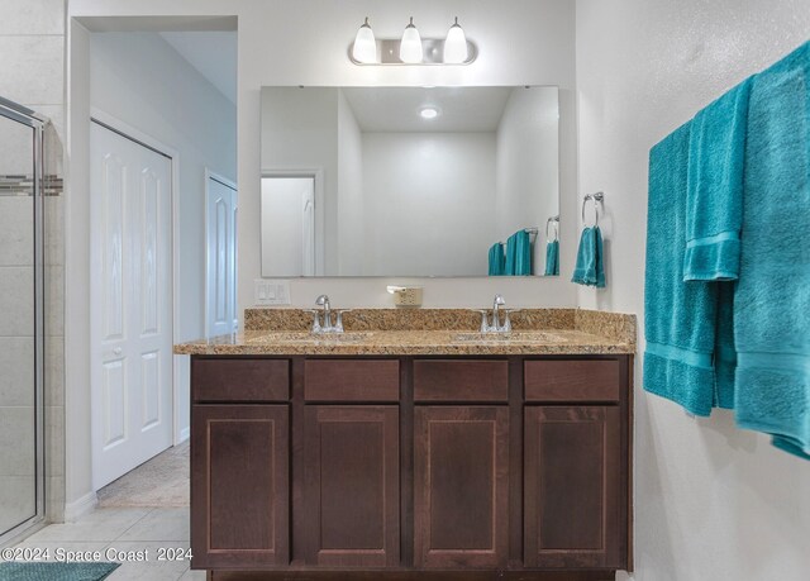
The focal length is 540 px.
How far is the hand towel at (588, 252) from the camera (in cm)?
200.8
